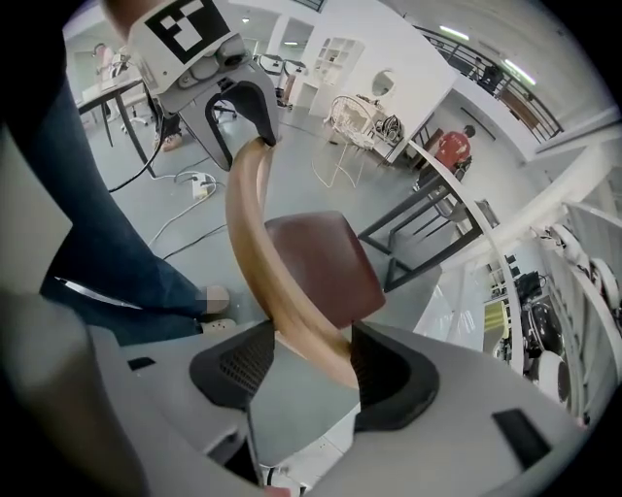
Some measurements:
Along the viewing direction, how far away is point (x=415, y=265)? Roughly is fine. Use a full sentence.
Point (x=415, y=265) has a depth from the camera of 125 centimetres.
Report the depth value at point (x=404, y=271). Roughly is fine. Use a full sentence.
The estimated depth of point (x=404, y=271) from the camera is 110 centimetres.
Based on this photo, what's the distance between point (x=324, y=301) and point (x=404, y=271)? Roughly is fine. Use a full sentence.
Taking depth into account, point (x=324, y=301) and point (x=404, y=271) are 105 centimetres apart.
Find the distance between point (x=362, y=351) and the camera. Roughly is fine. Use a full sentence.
Point (x=362, y=351) lies at roughly 9 centimetres from the camera.
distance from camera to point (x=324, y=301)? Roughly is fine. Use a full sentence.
Point (x=324, y=301) sits 36 centimetres from the camera.
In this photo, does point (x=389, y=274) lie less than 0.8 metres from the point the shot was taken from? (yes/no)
no
